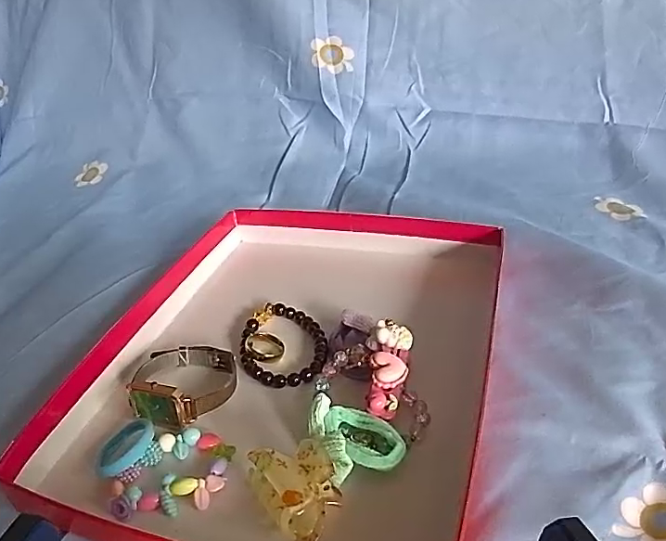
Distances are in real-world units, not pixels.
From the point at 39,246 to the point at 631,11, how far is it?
66.0 centimetres

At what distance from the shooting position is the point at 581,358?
0.302m

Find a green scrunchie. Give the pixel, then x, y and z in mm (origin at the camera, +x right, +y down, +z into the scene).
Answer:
(358,436), at (12, 77, 259)

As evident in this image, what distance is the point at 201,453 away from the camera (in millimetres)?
262

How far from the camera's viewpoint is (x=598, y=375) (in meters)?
0.288

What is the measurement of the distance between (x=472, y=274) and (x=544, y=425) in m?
0.144

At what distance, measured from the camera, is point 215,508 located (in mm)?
233

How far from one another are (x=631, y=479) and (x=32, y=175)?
761mm

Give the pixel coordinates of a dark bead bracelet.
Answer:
[283, 343]

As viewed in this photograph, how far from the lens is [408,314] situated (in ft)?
1.157

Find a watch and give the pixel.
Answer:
(182, 386)

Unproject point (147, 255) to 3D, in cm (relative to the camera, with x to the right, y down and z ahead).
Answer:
(-15.2, -1.5, 45.4)

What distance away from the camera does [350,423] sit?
265 millimetres

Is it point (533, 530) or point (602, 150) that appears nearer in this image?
point (533, 530)

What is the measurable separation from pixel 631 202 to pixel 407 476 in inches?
13.72

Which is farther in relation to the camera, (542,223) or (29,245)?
(29,245)

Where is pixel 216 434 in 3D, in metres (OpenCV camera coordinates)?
(-0.058, 0.082, 0.274)

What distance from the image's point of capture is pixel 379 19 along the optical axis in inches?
22.74

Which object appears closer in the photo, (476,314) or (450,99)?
(476,314)

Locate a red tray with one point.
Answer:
[479,386]

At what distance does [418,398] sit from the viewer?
284 mm
